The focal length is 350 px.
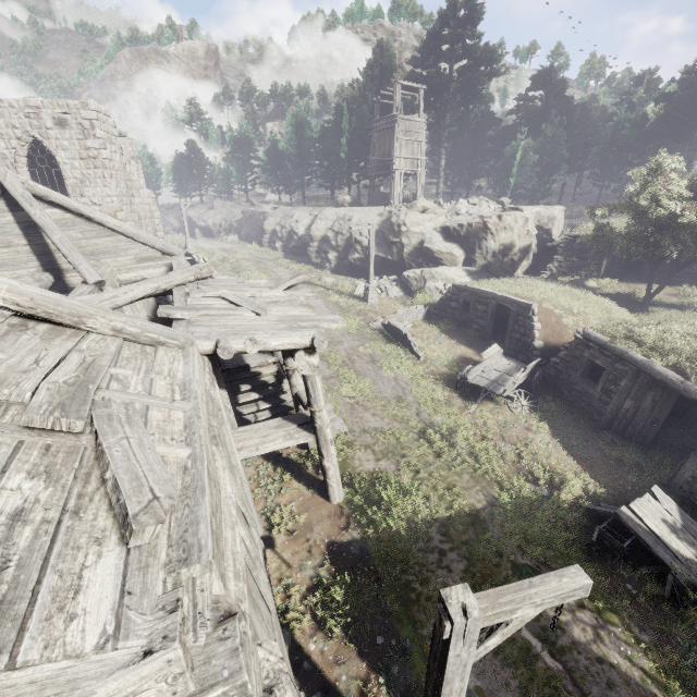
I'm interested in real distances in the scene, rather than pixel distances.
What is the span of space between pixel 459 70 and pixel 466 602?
130 ft

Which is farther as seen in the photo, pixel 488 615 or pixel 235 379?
pixel 235 379

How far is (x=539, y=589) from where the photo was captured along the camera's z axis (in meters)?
3.30

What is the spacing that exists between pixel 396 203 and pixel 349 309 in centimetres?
1378

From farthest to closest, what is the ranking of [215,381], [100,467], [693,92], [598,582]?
[693,92] > [598,582] > [215,381] > [100,467]

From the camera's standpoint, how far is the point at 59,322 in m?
5.02

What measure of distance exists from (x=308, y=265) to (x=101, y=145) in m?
16.0

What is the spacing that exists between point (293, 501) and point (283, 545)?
1.20m

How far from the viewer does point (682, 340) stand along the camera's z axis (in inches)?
443

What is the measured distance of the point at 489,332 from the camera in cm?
1738

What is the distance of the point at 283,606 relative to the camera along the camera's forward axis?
7176 mm

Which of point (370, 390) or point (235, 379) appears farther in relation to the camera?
point (370, 390)

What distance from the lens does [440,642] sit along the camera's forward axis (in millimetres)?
3297

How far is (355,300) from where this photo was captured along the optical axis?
22.7 meters

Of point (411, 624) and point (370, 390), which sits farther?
point (370, 390)

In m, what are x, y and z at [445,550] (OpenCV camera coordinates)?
(2.30, 4.76, 8.22)

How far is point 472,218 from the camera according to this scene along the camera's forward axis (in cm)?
2277

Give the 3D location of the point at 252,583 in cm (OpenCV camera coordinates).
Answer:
(-119, 290, 431)

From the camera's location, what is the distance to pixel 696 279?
20.0 metres

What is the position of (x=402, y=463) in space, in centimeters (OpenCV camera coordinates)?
(160, 342, 1037)

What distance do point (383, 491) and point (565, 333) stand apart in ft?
36.8

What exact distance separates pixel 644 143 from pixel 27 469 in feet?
138

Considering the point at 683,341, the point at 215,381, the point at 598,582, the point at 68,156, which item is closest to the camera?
the point at 215,381
